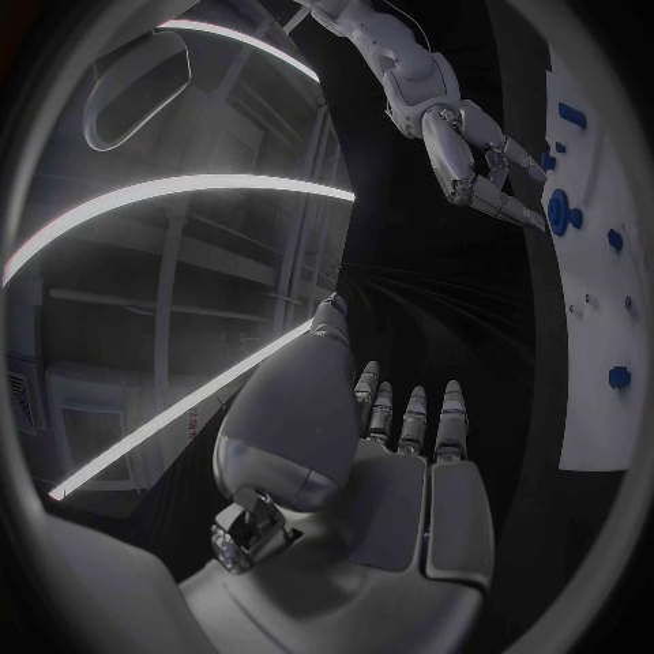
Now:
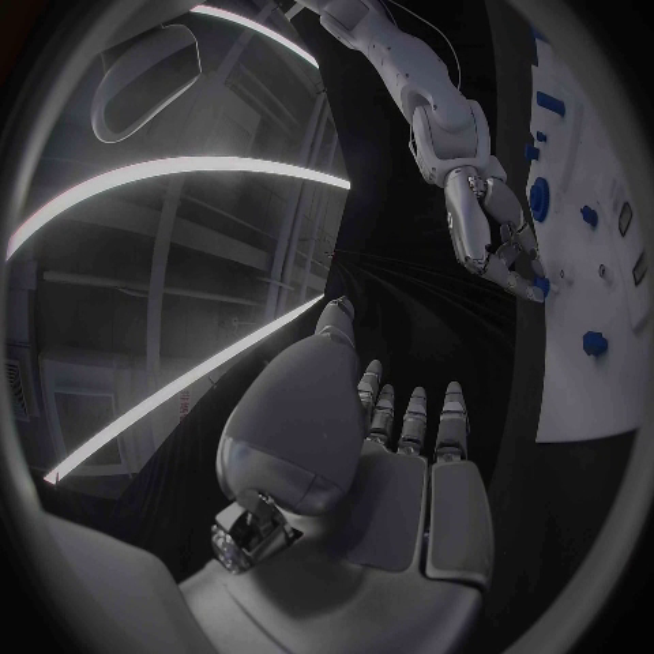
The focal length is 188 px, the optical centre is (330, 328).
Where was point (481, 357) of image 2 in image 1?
[495, 367]
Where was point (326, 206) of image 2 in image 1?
[330, 219]
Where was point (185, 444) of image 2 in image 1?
[195, 465]
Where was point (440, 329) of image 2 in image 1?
[452, 340]
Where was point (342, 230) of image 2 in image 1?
[349, 243]
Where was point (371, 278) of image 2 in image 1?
[379, 291]
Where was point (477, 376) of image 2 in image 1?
[491, 387]
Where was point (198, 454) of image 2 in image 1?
[208, 475]
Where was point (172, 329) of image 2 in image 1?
[180, 346]
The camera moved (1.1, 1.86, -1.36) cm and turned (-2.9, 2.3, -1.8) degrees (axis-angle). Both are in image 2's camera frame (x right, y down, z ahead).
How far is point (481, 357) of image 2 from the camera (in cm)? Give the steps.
Same point in image 1: (495, 367)
Lens distortion: too large to triangulate
Estimated depth ≈ 56.4 cm
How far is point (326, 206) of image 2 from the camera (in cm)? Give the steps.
Same point in image 1: (330, 219)
Lens distortion: too large to triangulate
Estimated depth ≈ 316.8 cm
